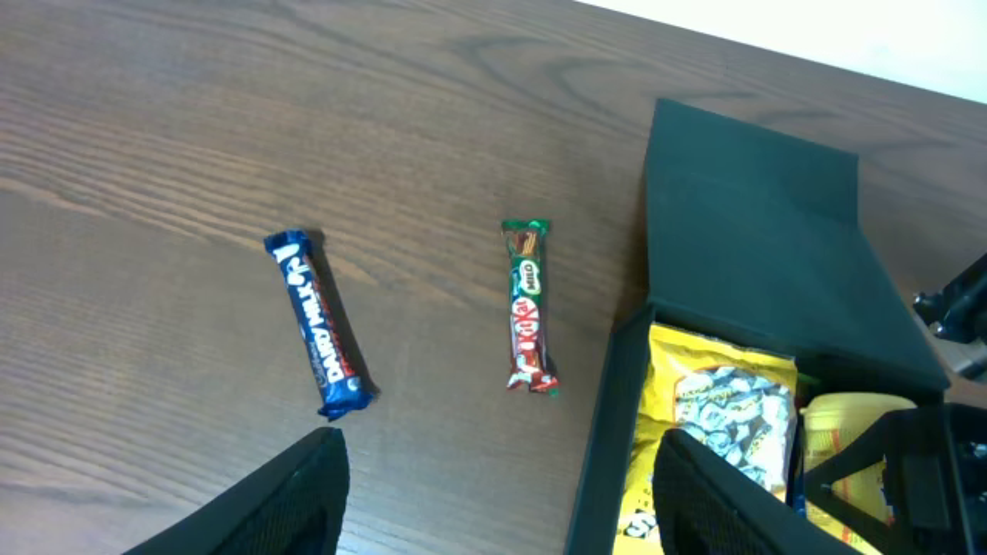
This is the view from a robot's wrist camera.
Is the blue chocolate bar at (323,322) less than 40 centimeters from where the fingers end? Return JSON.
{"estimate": true}

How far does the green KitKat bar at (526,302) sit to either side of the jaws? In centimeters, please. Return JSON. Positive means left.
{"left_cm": -2.1}

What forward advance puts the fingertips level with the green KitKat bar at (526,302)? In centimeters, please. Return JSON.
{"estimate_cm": 25.1}

